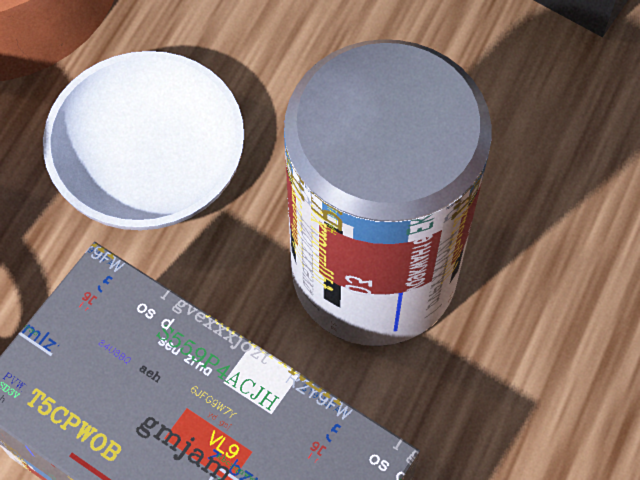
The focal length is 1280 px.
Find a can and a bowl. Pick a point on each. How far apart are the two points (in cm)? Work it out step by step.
Can: pixel (382, 187), depth ~ 39.5 cm
Bowl: pixel (143, 140), depth ~ 53.7 cm
Offset across the image ~ 9.6 cm
Depth offset = 53.7 - 39.5 = 14.2 cm
Total distance = sqrt(offset across the image**2 + depth offset**2) = sqrt(9.6**2 + 14.2**2) = 17.1 cm
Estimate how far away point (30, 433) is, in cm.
41.5
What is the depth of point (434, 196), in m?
0.40
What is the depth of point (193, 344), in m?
0.43
